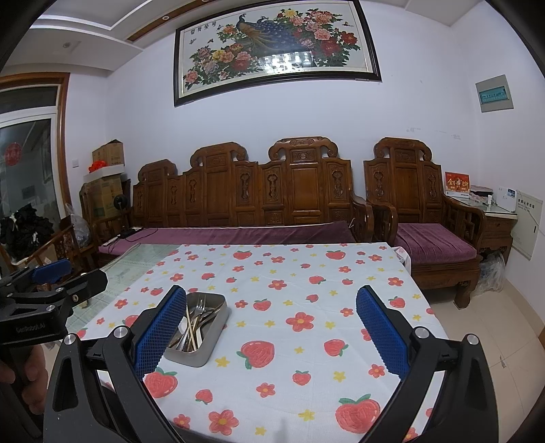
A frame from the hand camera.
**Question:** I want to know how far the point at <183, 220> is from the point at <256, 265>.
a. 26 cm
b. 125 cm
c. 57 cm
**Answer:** b

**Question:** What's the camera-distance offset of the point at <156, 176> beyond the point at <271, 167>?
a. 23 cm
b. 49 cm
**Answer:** a

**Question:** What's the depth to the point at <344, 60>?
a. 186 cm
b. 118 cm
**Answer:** b

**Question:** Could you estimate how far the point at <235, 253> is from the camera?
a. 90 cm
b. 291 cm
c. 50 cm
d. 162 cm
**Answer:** a

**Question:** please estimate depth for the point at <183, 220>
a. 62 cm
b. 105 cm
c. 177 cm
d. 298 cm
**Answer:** c

